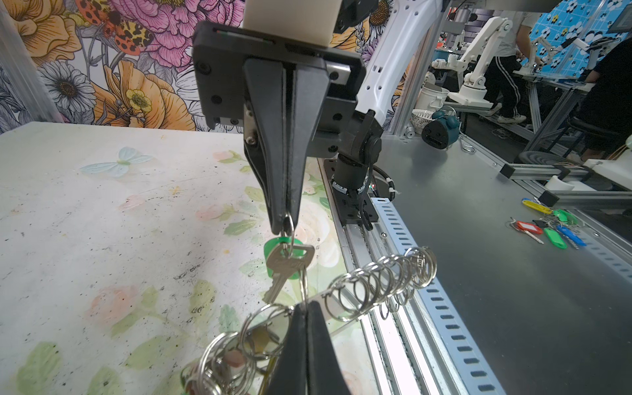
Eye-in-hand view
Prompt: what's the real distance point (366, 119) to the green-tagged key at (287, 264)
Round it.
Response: Around 0.30 metres.

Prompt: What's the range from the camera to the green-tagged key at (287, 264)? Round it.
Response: Around 0.11 metres.

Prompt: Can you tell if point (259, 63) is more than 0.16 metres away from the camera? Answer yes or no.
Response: No.

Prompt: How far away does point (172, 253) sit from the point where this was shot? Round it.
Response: Around 0.31 metres.

